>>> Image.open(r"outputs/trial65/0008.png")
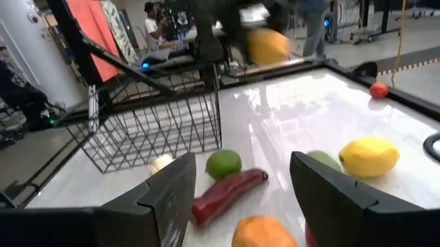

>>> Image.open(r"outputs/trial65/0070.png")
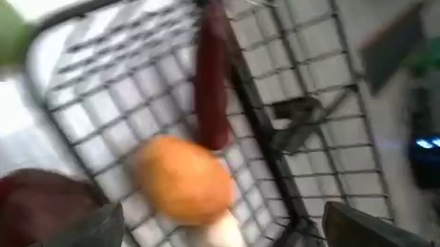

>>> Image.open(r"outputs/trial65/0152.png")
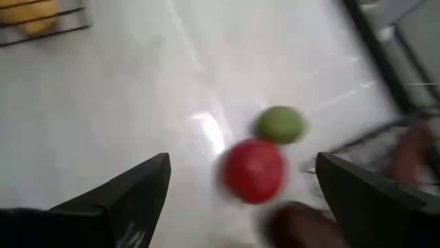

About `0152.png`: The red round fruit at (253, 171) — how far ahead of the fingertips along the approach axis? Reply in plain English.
The gripper's remaining advance to be level with the red round fruit at (253, 171) is 81mm.
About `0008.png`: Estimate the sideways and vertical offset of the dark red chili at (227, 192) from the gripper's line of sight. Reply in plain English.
The lateral and vertical move bringing the gripper in line with the dark red chili at (227, 192) is 5mm left and 122mm down.
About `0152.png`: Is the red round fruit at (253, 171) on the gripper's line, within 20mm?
no
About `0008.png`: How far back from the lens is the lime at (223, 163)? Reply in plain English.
The camera sees the lime at (223, 163) at a depth of 326mm.
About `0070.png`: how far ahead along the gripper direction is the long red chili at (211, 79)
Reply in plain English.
For the fingertips to be even with the long red chili at (211, 79), the arm must advance 175mm.
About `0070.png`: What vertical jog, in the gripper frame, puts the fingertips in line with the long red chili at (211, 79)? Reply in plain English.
For the arm to point straight at the long red chili at (211, 79), its up/down shift in the gripper's own frame is 33mm up.
